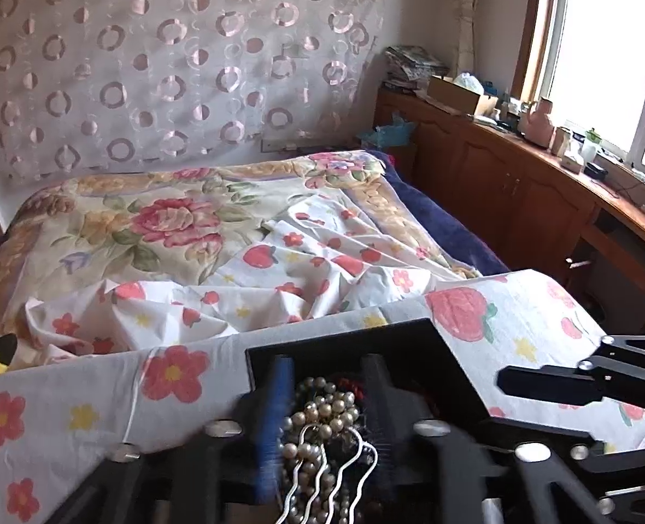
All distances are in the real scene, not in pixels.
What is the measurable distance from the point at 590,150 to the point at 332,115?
1488 millimetres

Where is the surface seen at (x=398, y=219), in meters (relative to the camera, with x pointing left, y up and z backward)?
(-0.230, 0.129, -0.997)

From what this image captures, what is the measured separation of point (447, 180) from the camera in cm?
165.2

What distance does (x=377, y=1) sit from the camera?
158.5 cm

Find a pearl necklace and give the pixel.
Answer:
(323, 423)

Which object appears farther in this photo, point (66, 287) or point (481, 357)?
point (66, 287)

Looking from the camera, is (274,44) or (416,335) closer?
(416,335)

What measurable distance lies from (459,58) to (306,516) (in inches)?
86.70

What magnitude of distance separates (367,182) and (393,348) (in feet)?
3.278

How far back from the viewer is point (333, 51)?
170.2 centimetres

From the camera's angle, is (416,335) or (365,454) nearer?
(365,454)

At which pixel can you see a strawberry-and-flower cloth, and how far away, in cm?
[71, 401], 19.0 cm

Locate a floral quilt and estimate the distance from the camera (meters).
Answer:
[153, 221], 0.870 meters

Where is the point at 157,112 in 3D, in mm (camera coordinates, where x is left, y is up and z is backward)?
(891, 821, -1541)

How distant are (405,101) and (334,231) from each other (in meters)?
1.343

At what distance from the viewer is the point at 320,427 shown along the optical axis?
0.171 meters

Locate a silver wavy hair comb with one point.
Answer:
[328, 500]

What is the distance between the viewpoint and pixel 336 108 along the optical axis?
6.337ft

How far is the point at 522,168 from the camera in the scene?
4.035 ft

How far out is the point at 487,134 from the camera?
4.468 feet

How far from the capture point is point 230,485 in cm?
6.2

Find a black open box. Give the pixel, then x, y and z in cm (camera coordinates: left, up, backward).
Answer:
[416, 341], at (-6.6, -5.5, -22.5)
